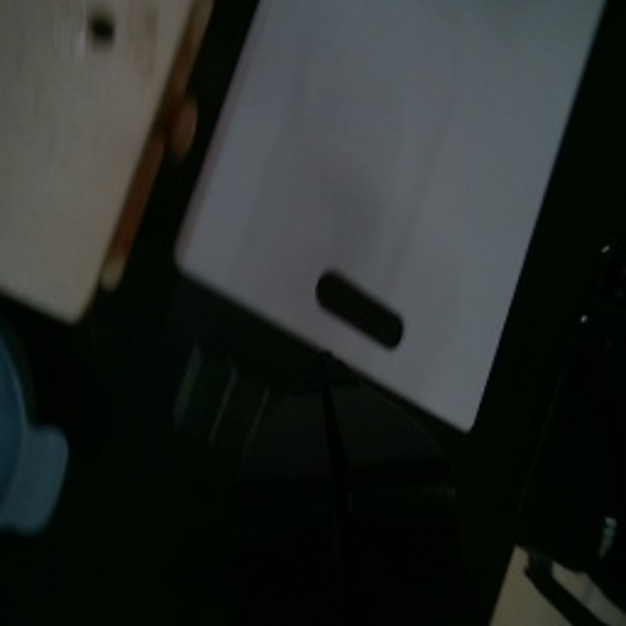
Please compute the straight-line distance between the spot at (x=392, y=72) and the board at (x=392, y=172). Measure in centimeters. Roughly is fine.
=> roughly 6 centimeters
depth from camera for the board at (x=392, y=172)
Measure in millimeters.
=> roughly 290 millimeters
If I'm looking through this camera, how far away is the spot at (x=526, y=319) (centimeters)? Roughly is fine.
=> roughly 35 centimeters
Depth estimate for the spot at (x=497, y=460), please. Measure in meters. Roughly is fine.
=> roughly 0.35 meters
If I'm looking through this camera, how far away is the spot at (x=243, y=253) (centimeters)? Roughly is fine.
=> roughly 25 centimeters
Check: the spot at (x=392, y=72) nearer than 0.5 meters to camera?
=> yes
